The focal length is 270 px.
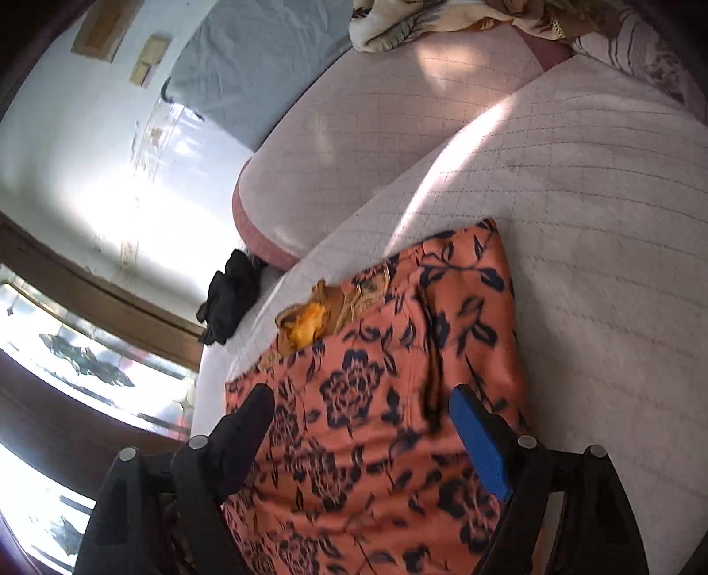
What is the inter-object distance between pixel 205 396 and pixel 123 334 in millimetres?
690

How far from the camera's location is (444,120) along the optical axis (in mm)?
338

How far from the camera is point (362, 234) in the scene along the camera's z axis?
1.330 feet

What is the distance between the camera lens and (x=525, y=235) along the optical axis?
7.59 inches

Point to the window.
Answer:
(67, 367)

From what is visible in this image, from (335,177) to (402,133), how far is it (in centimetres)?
14.3

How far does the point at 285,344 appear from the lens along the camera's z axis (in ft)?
1.331

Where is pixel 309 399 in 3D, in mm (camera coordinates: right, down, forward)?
(-51, 94, 275)

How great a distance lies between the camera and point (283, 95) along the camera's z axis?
0.423 m

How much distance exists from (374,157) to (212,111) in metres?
0.423

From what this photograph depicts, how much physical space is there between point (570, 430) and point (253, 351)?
1.800ft

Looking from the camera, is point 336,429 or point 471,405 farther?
point 336,429

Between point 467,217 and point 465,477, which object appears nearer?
point 465,477

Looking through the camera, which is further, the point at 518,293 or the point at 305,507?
the point at 305,507

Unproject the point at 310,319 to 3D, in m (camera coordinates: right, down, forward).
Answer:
(-0.067, 0.012, 0.379)

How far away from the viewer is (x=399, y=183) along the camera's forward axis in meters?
0.398

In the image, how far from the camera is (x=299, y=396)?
29.1cm

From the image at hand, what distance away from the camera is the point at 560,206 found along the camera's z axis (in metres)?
0.172
